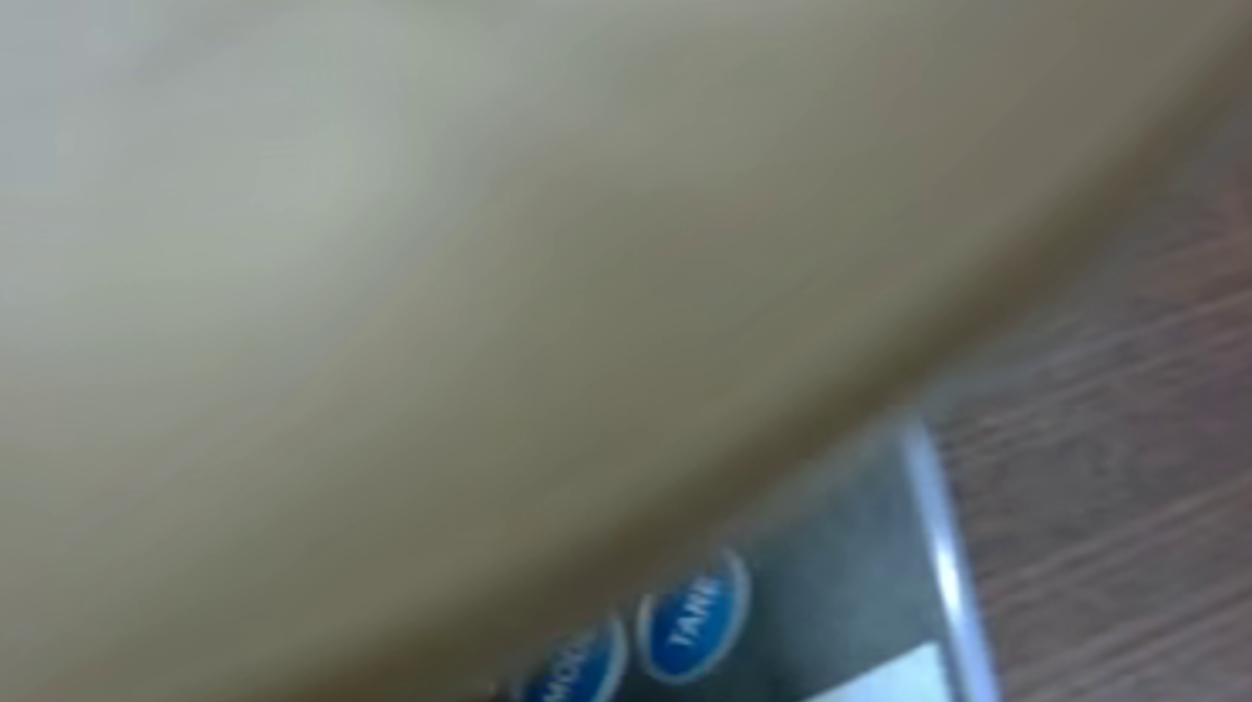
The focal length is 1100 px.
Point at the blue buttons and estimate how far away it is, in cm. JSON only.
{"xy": [693, 615], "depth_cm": 11.5}
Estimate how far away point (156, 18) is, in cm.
9.8
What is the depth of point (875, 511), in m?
0.121
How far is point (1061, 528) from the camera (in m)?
0.148
